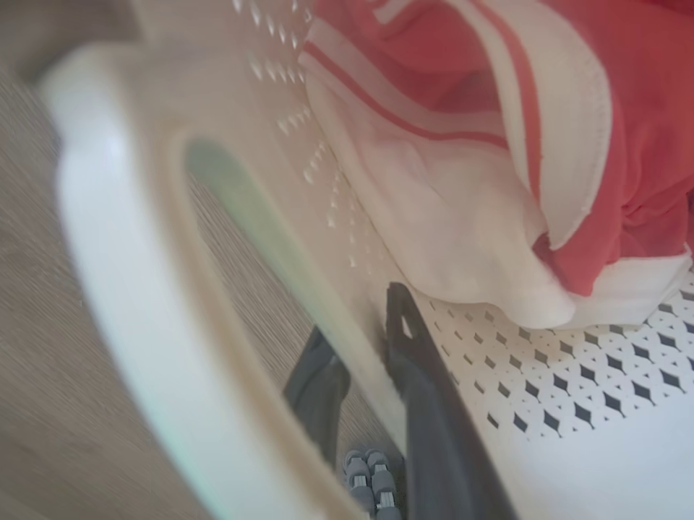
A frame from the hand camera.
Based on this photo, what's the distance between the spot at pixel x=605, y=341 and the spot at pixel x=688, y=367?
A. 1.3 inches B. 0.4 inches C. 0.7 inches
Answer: A
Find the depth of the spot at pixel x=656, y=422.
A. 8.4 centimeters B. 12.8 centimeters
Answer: B
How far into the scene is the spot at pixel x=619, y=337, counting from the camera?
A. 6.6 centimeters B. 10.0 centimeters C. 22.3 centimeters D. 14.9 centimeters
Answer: D
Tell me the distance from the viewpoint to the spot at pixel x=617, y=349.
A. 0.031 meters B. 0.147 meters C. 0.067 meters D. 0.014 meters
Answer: B
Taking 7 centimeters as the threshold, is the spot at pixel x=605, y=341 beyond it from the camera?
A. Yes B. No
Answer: A
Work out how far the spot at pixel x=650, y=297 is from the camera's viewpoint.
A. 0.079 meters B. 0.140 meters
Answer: B
